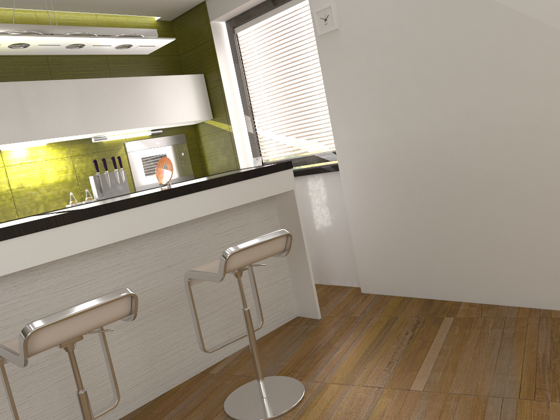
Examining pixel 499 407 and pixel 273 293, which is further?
pixel 273 293

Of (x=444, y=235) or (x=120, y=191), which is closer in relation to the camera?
(x=444, y=235)

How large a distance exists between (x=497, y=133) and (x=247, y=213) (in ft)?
5.33

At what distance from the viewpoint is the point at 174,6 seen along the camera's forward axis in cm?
440

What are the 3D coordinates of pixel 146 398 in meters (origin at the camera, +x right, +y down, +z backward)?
(-0.74, 1.04, -2.69)

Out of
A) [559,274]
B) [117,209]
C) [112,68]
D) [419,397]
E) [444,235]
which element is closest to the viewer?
[419,397]

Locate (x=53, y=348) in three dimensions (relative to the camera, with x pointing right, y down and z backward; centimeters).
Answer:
(-110, 67, -236)

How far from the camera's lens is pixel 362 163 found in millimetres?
3521

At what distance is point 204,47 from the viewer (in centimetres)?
458

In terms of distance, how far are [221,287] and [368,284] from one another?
4.07ft

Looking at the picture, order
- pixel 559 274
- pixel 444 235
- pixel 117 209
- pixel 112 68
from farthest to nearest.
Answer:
1. pixel 112 68
2. pixel 444 235
3. pixel 559 274
4. pixel 117 209

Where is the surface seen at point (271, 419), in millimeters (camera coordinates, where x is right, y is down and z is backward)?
(-40, 983, -2279)

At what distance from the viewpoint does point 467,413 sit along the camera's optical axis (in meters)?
2.03

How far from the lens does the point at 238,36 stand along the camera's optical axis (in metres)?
4.53

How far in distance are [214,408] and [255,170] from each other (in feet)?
4.60

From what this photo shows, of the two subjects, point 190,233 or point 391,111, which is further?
point 391,111

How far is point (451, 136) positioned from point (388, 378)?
152 centimetres

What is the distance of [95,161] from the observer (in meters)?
4.05

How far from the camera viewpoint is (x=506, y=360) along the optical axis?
239cm

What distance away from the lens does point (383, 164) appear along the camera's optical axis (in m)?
3.41

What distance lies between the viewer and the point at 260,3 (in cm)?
419

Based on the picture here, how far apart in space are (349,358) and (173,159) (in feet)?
9.19

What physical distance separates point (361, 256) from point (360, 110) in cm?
111
